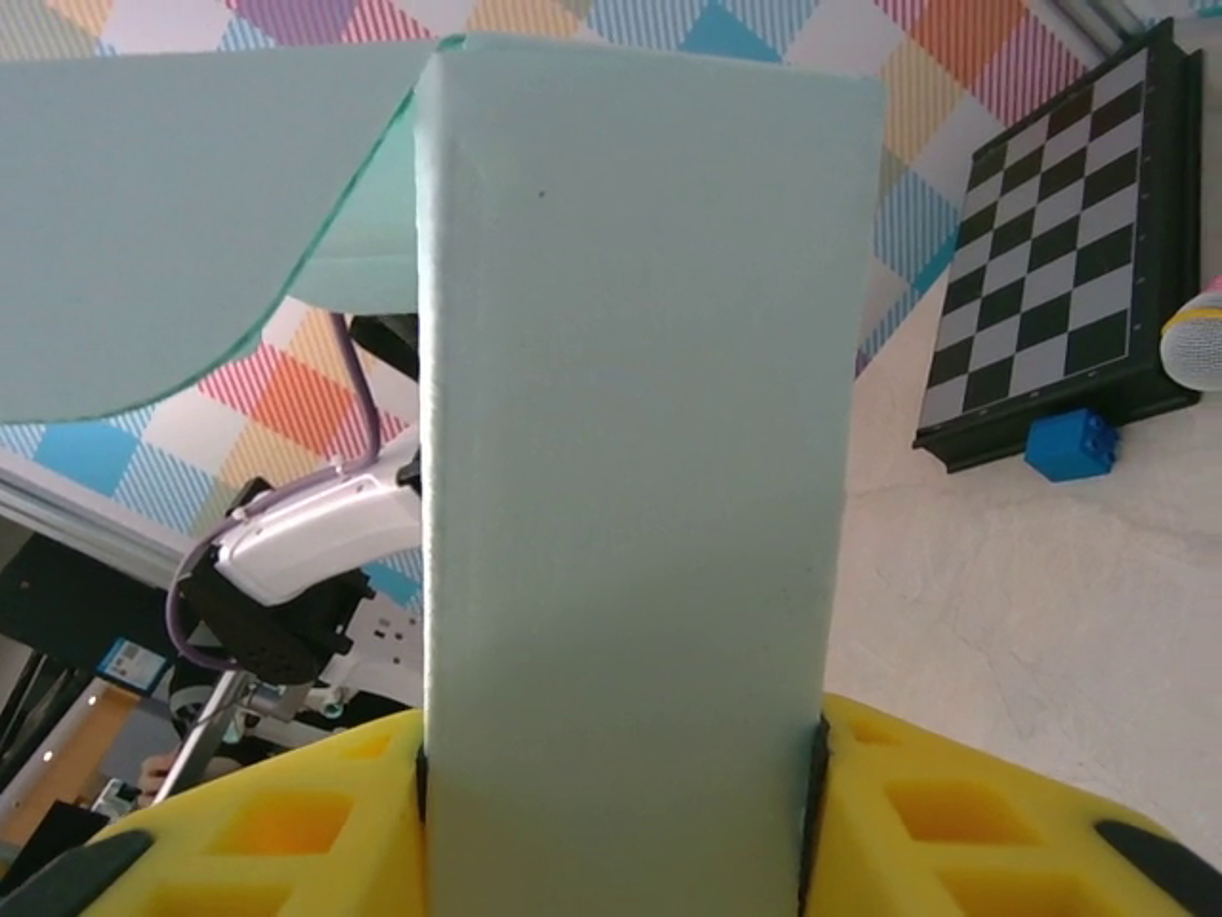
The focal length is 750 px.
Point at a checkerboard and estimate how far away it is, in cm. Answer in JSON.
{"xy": [1075, 237], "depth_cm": 55.1}
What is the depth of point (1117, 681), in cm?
40.4
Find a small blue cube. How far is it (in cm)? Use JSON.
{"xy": [1072, 447], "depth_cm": 46.9}
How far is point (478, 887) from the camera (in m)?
0.078
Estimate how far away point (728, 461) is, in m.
0.072
